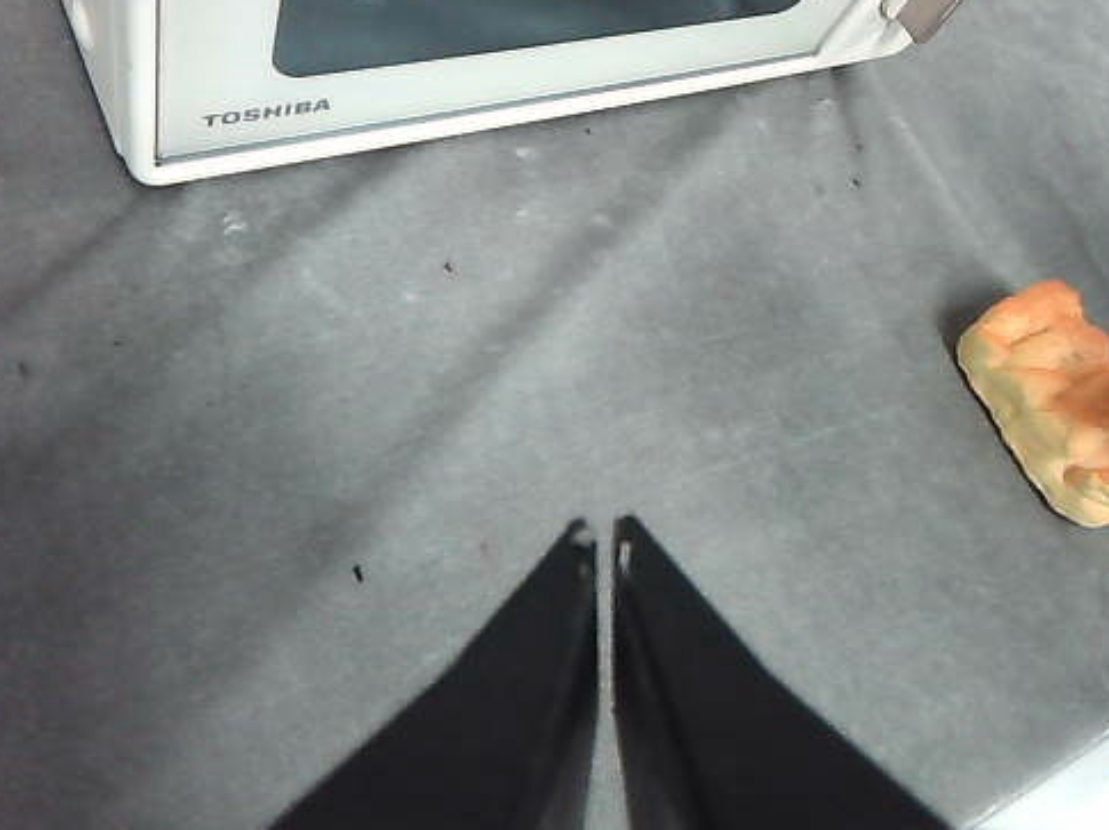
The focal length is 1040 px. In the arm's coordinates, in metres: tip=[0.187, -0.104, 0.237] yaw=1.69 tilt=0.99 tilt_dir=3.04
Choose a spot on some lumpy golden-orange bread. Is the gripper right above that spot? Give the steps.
Lumpy golden-orange bread: at (1039, 366)
Spot straight below the gripper: (372, 796)
Gap right in the image ≈ 0.254 m
Gap up in the image ≈ 0.171 m
Image right, in the arm's axes = (cos(yaw), sin(yaw)) = (cos(1.69), sin(1.69)) = (-0.119, 0.993)
Image up, in the arm's axes = (-sin(yaw), cos(yaw)) = (-0.993, -0.119)
Move = gap right × image right + gap up × image up = 0.254 × (-0.119, 0.993) + 0.171 × (-0.993, -0.119) = (-0.200, 0.232) m
Target = tip + move = (0.187, -0.104) + (-0.200, 0.232) = (-0.013, 0.128) m
Length of the move = √((-0.200)² + 0.232²) = 0.306 m
Lined up (within 0.02 m)? 0.306 ≥ 0.02, so no
